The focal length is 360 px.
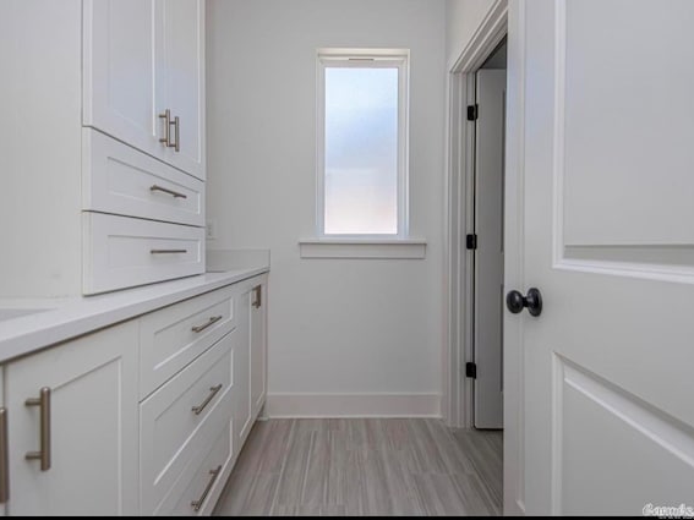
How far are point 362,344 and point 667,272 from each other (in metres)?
1.67

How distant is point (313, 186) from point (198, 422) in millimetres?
1393

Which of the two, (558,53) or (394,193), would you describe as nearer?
(558,53)

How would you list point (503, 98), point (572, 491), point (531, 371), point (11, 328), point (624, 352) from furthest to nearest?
1. point (503, 98)
2. point (531, 371)
3. point (572, 491)
4. point (624, 352)
5. point (11, 328)

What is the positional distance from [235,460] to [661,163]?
5.19 ft

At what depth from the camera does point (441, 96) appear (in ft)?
6.81

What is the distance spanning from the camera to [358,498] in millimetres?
1349

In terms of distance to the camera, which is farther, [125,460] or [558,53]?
[558,53]

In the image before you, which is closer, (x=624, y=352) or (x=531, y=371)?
(x=624, y=352)

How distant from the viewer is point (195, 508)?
999 mm

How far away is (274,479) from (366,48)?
7.30 ft

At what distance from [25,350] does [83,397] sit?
0.16m

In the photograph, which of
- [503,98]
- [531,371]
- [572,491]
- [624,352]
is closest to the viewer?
[624,352]

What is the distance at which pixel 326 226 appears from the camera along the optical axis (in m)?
2.14

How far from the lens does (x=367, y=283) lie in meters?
2.09

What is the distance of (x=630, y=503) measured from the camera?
58cm

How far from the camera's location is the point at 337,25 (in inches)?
80.0

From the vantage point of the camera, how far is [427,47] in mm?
2061

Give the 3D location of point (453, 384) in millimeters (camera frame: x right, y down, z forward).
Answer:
(582, 689, 2013)

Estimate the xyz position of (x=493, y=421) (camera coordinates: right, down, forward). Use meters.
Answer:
(0.79, 0.88, 1.99)

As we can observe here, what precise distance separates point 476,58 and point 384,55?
558 mm

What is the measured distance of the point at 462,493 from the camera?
4.70 ft

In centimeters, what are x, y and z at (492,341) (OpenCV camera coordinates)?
(78, 44, 198)
